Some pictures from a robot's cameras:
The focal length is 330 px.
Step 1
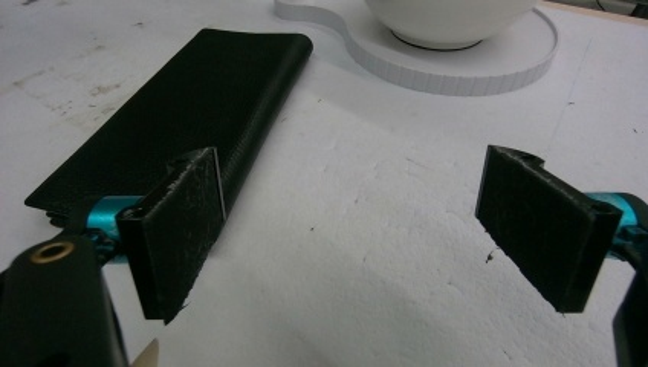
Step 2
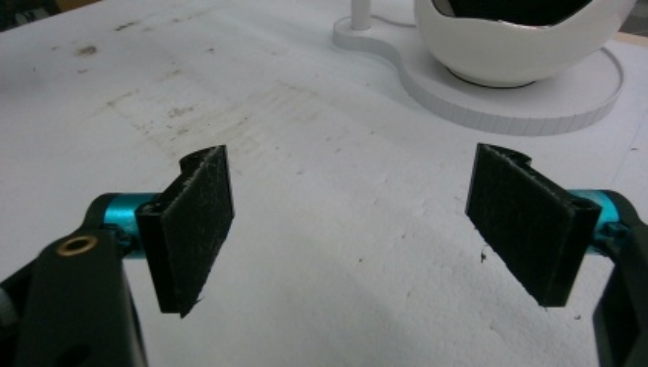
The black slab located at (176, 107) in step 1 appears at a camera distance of 199 mm.
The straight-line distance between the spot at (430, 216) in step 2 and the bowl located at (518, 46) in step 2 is 117 mm.
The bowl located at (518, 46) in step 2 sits 199 mm from the camera.
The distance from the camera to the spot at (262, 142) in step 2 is 246 mm.
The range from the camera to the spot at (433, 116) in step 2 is 252 mm.
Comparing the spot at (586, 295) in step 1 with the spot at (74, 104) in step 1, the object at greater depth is the spot at (74, 104) in step 1.
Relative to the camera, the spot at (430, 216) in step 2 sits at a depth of 190 mm.
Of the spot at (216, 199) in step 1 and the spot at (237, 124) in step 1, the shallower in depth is the spot at (216, 199) in step 1.
